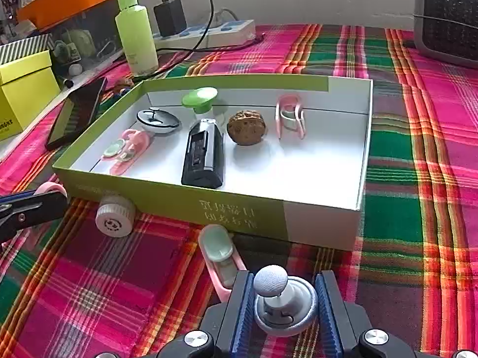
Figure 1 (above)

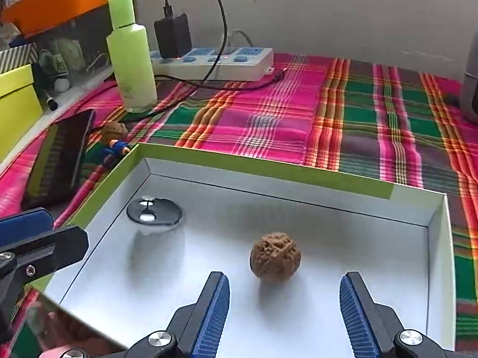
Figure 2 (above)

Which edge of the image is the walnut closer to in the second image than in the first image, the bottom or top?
bottom
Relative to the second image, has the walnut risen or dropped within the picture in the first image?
risen
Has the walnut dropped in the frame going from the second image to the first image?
no
